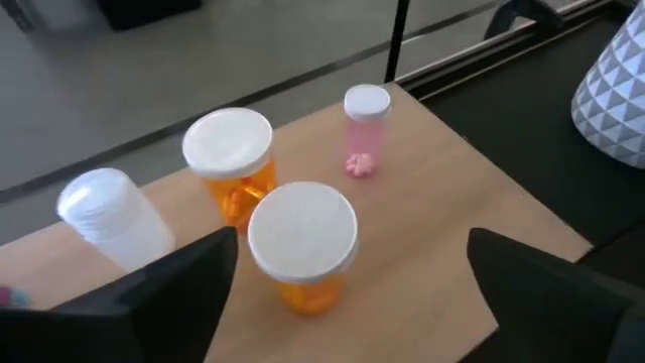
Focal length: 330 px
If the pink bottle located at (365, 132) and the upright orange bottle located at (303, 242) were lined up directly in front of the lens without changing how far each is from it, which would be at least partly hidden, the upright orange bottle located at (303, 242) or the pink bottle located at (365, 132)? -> The pink bottle
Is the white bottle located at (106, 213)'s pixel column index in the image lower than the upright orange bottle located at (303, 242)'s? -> Yes
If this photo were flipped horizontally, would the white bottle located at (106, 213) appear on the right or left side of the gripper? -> Right
